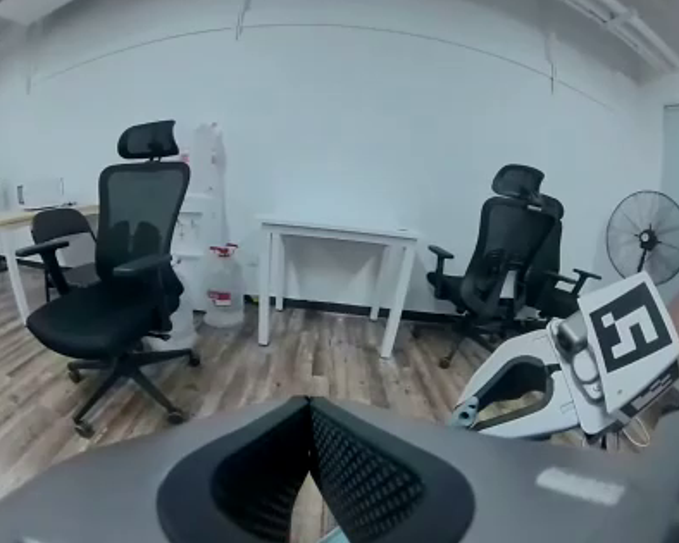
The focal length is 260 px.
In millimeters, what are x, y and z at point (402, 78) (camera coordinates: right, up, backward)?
(455, 1292, -1530)

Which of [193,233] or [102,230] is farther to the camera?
[193,233]

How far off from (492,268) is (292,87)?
166.6 centimetres

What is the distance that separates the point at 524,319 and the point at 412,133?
1727 millimetres

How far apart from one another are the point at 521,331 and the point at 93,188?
151.36 inches

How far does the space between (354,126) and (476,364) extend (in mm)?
1729

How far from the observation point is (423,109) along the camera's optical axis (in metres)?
1.59

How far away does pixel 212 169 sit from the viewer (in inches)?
60.88

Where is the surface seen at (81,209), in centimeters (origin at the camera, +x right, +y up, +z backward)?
(-200.7, 51.7, -144.1)

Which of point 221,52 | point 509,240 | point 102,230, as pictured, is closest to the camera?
point 102,230

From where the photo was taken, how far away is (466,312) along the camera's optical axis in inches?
62.32

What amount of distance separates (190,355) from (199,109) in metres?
1.67

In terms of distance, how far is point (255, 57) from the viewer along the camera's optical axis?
1.44m

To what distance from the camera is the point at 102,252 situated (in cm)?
89.9

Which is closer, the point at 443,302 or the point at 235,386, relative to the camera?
the point at 235,386

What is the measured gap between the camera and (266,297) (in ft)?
4.52

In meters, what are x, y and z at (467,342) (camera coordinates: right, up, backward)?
(0.945, -0.507, -1.806)

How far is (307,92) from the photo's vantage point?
1.53 metres

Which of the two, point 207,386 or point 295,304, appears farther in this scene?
point 295,304

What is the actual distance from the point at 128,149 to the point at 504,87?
2404 millimetres

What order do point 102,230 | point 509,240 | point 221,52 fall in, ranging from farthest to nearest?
point 221,52 > point 509,240 > point 102,230

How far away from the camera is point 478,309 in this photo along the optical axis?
1.37m

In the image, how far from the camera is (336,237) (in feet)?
4.22
